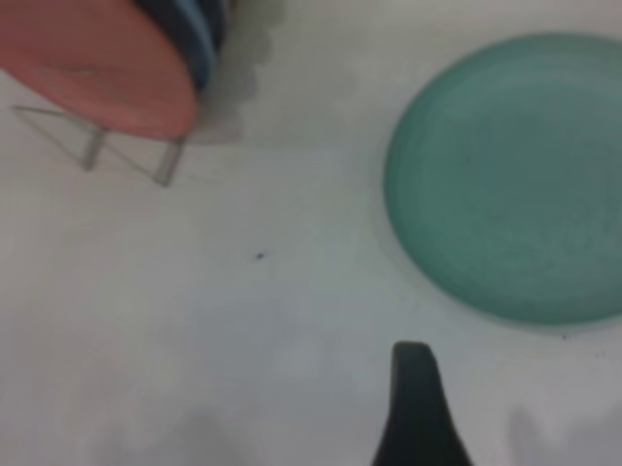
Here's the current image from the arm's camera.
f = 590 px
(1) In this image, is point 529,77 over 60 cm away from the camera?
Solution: no
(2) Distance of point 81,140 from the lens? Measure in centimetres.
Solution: 54.7 cm
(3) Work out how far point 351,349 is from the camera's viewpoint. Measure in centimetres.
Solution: 39.4 cm
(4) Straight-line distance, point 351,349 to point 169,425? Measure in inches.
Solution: 5.5 in
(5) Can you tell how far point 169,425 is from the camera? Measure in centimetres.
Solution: 41.8 cm
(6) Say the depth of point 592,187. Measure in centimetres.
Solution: 37.8 cm
